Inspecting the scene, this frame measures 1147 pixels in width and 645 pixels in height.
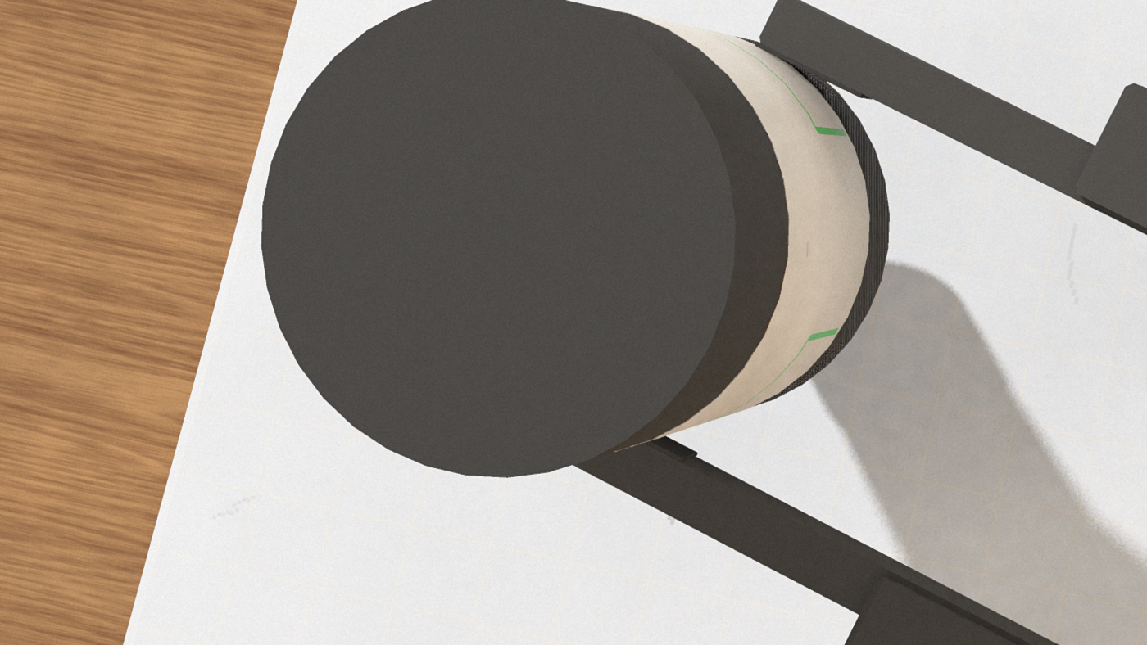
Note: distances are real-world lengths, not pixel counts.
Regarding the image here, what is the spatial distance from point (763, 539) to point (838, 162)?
60 millimetres

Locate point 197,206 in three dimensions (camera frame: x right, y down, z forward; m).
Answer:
(-0.153, -0.047, 1.592)

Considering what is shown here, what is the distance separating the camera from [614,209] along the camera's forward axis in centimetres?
47.7

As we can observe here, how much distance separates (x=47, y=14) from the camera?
1.616 metres

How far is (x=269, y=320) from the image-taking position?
0.726 metres

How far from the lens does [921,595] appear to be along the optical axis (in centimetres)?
58.0

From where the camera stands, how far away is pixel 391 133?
48.3cm

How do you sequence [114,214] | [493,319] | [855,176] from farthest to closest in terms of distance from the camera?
[114,214], [855,176], [493,319]

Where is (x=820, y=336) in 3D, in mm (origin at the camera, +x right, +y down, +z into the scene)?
(36, 2, 571)

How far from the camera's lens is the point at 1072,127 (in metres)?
0.737

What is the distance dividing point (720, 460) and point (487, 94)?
0.247 m

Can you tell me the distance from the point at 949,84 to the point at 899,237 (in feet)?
0.508

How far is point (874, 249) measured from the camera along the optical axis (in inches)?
23.38

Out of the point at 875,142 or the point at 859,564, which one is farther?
the point at 875,142

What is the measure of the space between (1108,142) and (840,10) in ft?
0.587

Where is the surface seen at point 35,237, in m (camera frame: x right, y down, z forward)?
(-0.218, -0.034, 1.588)

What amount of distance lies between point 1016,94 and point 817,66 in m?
0.165

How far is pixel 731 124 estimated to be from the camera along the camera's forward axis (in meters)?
0.490

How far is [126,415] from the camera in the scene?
1.566 metres

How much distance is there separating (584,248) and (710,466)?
0.408 feet

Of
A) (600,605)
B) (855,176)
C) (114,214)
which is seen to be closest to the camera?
(855,176)

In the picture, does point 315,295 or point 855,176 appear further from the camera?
point 855,176
